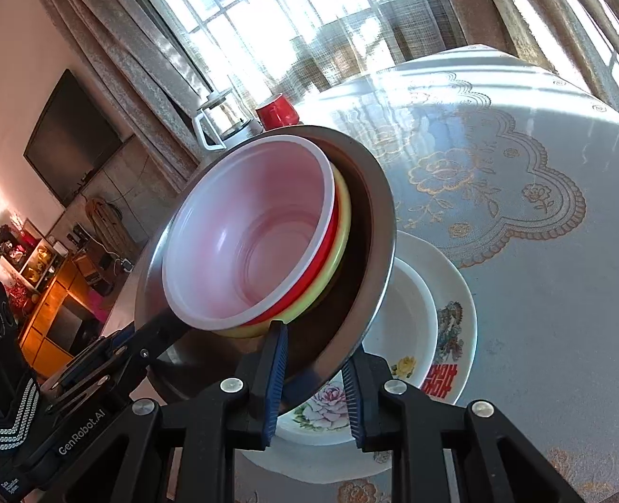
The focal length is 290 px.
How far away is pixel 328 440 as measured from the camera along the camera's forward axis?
14.4cm

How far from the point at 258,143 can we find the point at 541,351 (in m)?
0.232

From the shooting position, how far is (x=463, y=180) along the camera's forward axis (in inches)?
11.23

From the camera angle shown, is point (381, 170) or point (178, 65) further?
point (178, 65)

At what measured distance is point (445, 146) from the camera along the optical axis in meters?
0.340

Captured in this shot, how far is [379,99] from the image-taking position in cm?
55.7

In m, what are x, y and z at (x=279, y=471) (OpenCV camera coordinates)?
(-0.019, 0.133, 0.140)

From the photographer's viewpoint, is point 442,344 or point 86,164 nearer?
point 442,344

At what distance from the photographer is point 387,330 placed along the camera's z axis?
0.192m

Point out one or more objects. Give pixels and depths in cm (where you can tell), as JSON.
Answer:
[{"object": "red mug", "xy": [277, 109], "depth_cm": 62.5}, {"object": "white bowl", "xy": [246, 233], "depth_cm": 19.4}, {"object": "red bowl", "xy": [323, 246], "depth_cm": 12.1}, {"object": "steel basin", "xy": [366, 224]}, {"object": "round table", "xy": [556, 277], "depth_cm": 16.6}, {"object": "glass kettle", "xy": [222, 118]}]

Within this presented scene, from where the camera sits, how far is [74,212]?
1732 millimetres

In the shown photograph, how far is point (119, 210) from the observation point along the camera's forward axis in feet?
5.444

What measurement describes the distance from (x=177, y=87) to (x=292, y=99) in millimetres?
487

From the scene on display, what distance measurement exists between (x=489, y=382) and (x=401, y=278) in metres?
0.097

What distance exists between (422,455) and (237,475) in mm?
210

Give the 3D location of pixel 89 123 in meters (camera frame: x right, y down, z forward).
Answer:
(-1.244, -0.720, 1.186)

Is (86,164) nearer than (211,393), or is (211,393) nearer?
(211,393)

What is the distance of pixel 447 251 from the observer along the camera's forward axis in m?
0.239
